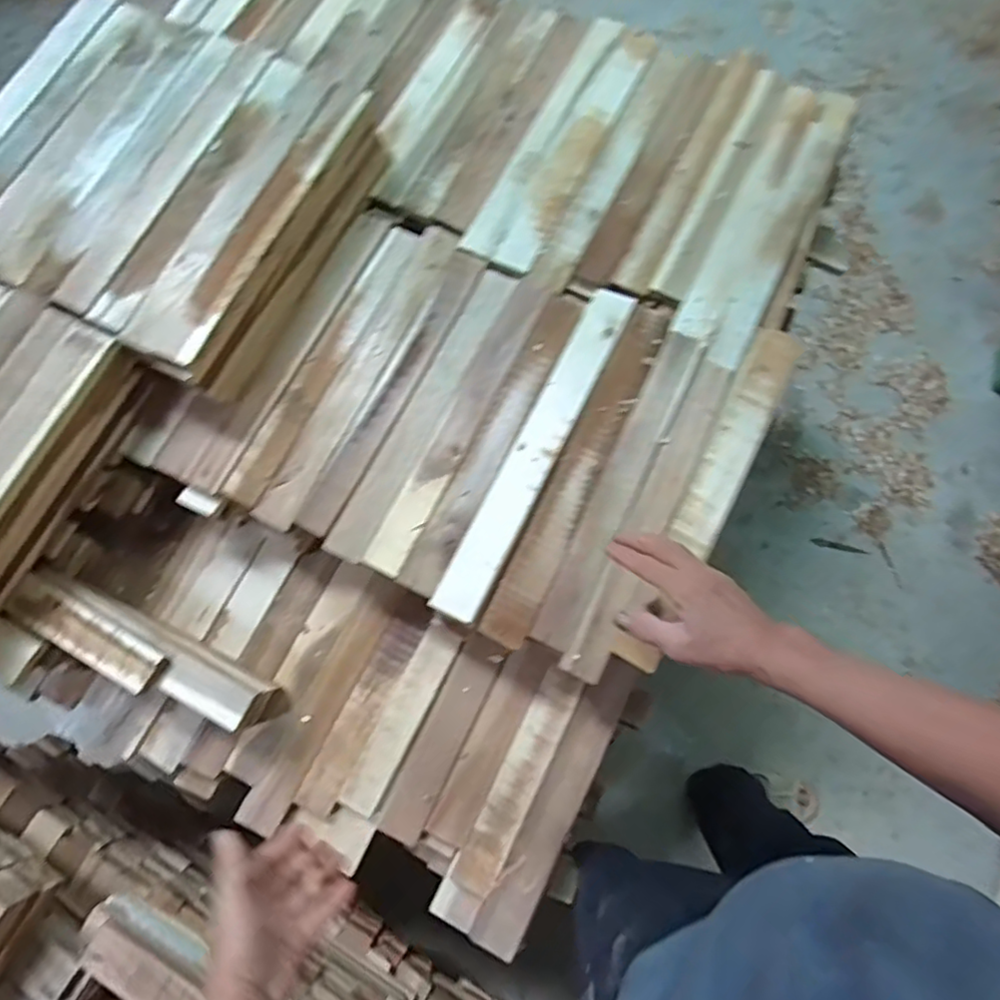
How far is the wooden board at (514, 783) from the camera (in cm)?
75.0
